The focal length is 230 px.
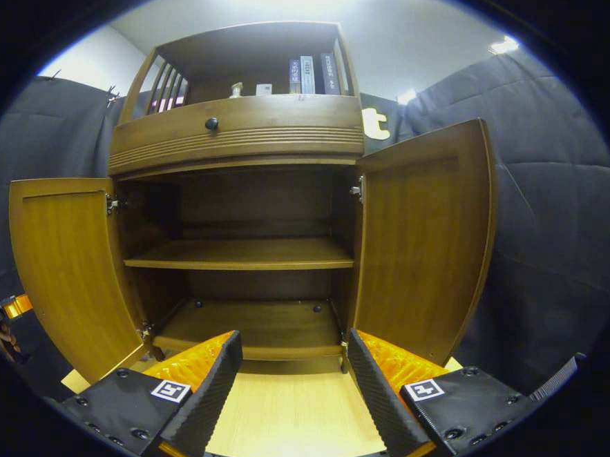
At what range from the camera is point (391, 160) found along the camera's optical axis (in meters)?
0.273

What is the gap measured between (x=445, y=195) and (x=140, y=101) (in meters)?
0.769

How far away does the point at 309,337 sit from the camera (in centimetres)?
56.2

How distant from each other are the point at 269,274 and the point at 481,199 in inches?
29.74

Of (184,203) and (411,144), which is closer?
(411,144)

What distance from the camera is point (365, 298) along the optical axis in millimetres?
380

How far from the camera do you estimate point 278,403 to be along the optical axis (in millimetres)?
369

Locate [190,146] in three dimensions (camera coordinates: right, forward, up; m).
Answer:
(-0.214, 0.354, 0.182)

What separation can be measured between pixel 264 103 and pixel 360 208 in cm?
29.3

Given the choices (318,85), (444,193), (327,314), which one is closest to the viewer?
(444,193)

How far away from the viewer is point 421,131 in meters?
1.039

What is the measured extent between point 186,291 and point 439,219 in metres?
0.885

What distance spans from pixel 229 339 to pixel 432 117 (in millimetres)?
1339

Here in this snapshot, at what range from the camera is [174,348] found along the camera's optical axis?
450 millimetres

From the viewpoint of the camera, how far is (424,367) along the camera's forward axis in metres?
0.079

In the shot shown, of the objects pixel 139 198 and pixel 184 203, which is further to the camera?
pixel 184 203

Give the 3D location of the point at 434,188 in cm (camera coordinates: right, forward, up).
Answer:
(13.0, 19.1, 4.7)

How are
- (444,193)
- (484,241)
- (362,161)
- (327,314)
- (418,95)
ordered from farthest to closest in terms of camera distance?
1. (418,95)
2. (327,314)
3. (362,161)
4. (444,193)
5. (484,241)

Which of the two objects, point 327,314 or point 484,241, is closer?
point 484,241

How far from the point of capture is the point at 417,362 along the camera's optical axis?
0.085 m

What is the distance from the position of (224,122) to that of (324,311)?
70.1 centimetres

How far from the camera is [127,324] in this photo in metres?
0.370

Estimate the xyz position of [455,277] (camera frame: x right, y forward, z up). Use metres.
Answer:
(0.136, 0.160, -0.047)
